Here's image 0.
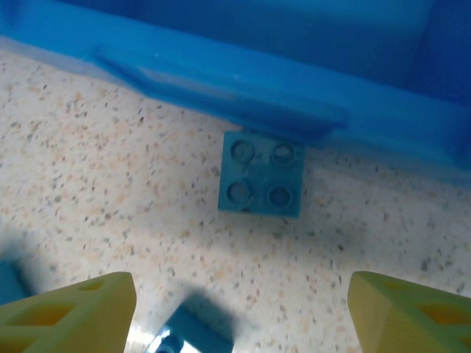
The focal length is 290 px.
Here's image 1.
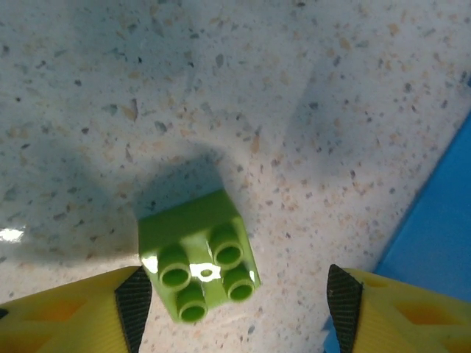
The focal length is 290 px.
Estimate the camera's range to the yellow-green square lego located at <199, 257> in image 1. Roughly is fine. 0.08 m
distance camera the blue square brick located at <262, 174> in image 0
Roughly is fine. 0.11 m
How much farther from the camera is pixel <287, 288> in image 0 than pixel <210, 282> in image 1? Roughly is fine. 0.04 m
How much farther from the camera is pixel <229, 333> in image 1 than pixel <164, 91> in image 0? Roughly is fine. 0.03 m
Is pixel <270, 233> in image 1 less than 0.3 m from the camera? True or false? true
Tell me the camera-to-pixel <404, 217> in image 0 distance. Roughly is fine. 0.12 m
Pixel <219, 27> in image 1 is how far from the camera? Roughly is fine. 0.08 m
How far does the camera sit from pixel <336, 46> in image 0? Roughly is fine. 0.12 m
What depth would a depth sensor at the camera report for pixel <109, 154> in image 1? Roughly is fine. 0.08 m
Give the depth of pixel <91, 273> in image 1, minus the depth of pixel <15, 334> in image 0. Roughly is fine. 0.04 m
